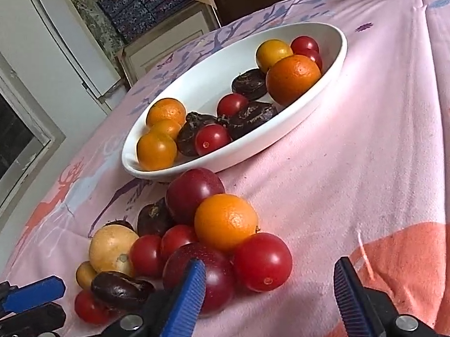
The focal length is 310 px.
(1) For a two-finger grasp, how wide is the red tomato at pixel 262,260? In cm, please. Don't use digits.
Solution: three centimetres
(2) Which one is more in the foreground, the red tomato at pixel 262,260 or the white plate at pixel 201,87?
Solution: the red tomato
(3) what is distance of the dark round fruit at pixel 220,279 to the camera
In cm, please. Don't use digits.
Solution: fourteen centimetres
